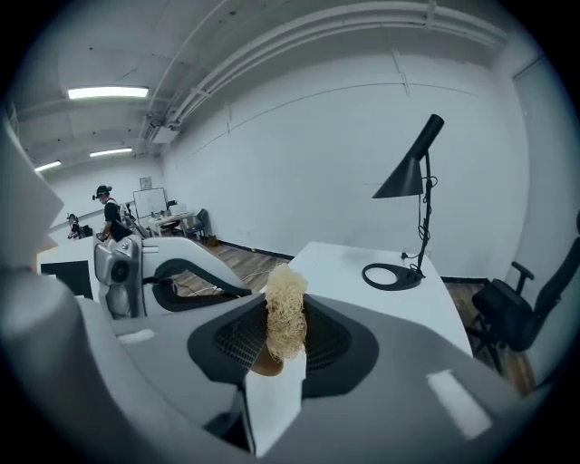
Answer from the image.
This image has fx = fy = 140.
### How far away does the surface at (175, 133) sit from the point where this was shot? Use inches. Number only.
103.3

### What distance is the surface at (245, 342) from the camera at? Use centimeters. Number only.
6.9

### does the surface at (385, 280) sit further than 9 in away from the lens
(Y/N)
Y

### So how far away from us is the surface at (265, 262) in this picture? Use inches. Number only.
79.2

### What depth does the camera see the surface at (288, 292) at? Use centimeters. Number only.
9.6

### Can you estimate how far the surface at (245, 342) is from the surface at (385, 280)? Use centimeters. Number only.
48.8

